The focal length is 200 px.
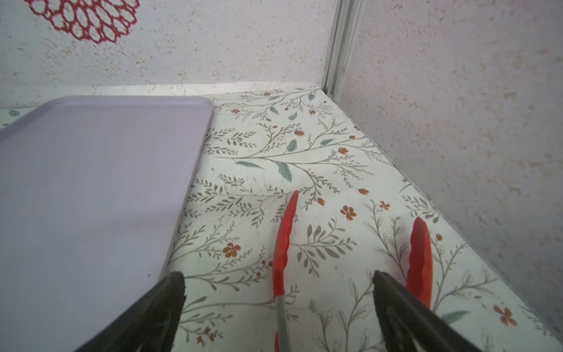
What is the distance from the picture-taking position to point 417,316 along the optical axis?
66mm

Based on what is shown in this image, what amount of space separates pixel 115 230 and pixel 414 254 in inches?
11.06

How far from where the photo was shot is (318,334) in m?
0.142

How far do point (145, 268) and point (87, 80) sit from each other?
413 mm

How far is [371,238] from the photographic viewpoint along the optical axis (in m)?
0.197

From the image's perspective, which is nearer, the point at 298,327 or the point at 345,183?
the point at 298,327

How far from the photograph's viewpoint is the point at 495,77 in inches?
8.30

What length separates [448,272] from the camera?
180 mm

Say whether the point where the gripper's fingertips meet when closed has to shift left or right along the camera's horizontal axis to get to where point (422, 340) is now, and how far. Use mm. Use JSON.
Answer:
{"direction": "right", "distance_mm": 48}

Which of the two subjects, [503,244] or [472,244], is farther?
[472,244]

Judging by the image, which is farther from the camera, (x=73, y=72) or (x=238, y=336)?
(x=73, y=72)

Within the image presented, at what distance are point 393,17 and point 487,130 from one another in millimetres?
222

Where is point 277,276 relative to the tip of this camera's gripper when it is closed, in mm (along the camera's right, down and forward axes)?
(-1, 31, 68)

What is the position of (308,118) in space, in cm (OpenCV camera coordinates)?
(5.2, -9.0, 35.8)

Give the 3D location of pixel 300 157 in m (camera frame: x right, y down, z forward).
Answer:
(0.030, -0.018, 0.278)

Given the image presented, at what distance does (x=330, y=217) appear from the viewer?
21.2 cm

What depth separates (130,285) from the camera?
0.507 feet

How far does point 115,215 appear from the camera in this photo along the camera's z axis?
0.641 ft

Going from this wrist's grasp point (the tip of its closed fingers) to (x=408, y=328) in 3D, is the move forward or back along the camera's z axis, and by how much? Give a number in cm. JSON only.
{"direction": "back", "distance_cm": 2.3}

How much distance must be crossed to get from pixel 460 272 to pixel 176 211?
0.279m

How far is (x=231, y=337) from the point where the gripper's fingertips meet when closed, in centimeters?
8.1

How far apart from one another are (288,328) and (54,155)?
1.100ft

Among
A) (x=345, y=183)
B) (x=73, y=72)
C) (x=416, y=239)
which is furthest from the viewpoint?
(x=73, y=72)

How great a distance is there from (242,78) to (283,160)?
0.272 metres

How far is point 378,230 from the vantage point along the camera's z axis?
204mm

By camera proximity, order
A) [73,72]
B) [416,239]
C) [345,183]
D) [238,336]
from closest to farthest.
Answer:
1. [238,336]
2. [416,239]
3. [345,183]
4. [73,72]

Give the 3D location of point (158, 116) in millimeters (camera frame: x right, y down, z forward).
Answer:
(-201, -85, 325)
